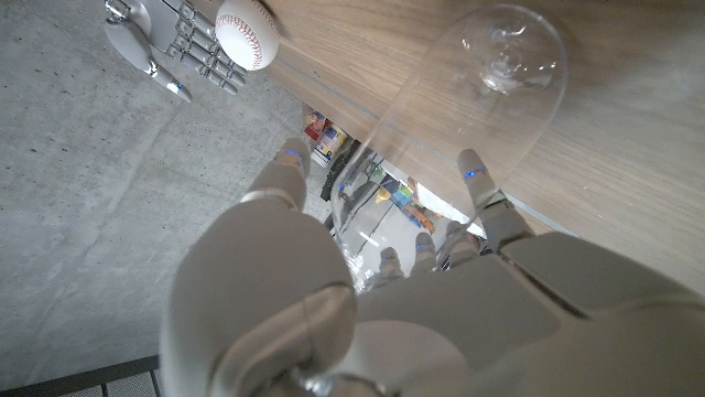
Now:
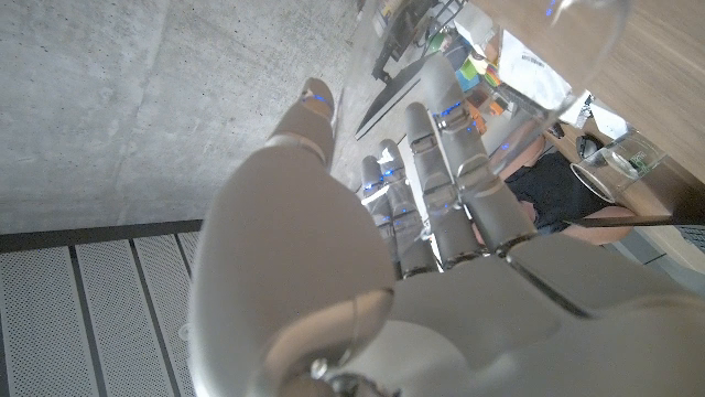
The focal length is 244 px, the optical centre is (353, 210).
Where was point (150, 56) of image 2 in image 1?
[113, 202]
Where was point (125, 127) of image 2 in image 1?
[68, 268]
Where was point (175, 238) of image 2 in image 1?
[102, 389]
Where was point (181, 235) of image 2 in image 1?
[110, 384]
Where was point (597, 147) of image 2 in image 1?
hidden
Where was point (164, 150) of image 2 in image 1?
[110, 286]
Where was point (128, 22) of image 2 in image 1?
[97, 178]
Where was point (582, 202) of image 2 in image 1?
hidden
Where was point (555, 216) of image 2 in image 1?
hidden
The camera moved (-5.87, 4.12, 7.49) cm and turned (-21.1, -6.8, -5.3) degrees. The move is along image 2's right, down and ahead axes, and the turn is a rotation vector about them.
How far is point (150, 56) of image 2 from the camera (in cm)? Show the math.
In image 1: (113, 202)
Lens distortion: small, but non-square pixels can throw off triangulation
Depth by eye ~ 82.4 cm
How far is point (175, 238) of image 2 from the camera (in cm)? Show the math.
In image 1: (102, 389)
Lens distortion: small, but non-square pixels can throw off triangulation
Depth by eye ~ 143.1 cm
